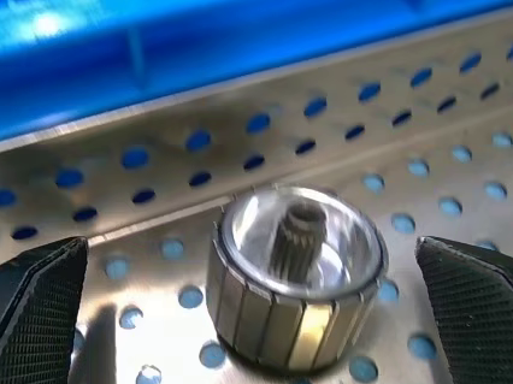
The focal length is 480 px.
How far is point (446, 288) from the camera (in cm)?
9.0
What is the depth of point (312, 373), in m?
0.10
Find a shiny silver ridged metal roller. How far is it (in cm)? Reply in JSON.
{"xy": [296, 269], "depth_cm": 8.9}
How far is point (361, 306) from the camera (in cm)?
8.9
